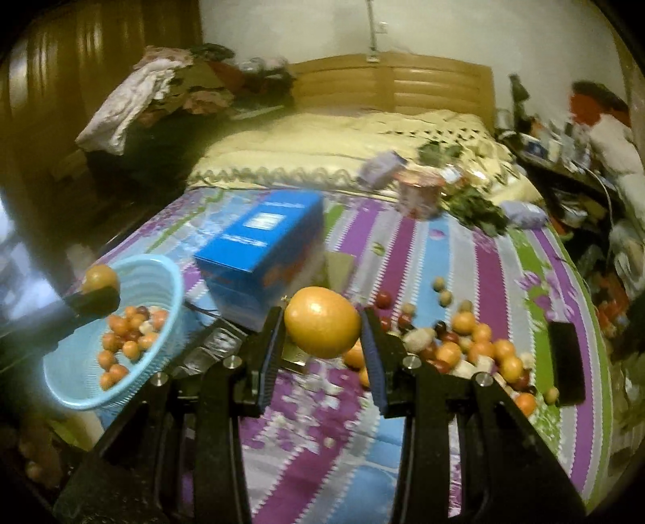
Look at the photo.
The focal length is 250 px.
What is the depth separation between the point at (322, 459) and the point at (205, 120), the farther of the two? 1.021 metres.
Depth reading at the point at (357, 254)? 0.510 metres.
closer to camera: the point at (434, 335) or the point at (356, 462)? The point at (356, 462).
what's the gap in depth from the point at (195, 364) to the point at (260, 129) 1.081 metres.
